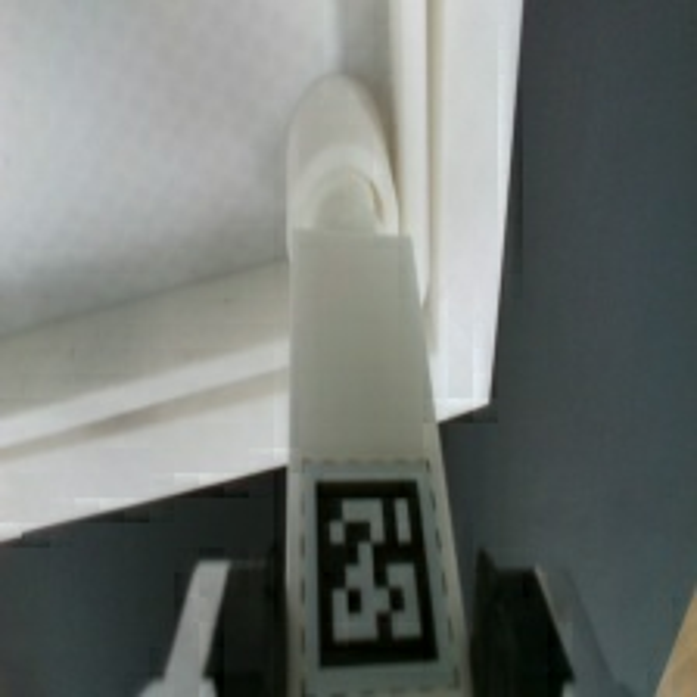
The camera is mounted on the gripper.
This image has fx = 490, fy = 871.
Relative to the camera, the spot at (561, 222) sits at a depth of 0.189 m.
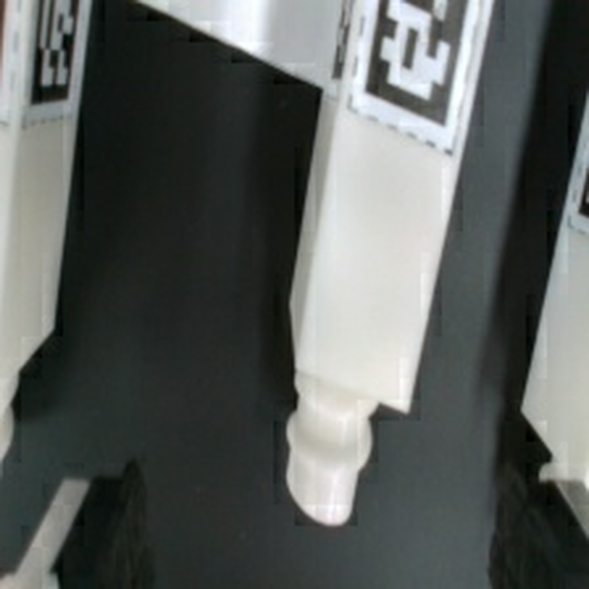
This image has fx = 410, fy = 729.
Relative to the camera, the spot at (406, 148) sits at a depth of 0.098 m.
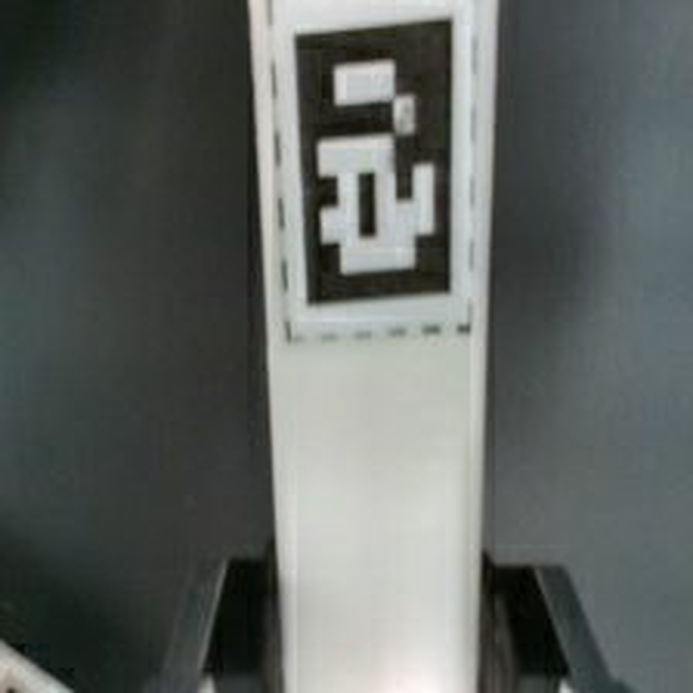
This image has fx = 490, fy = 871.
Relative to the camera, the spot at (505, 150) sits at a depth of 0.111 m.
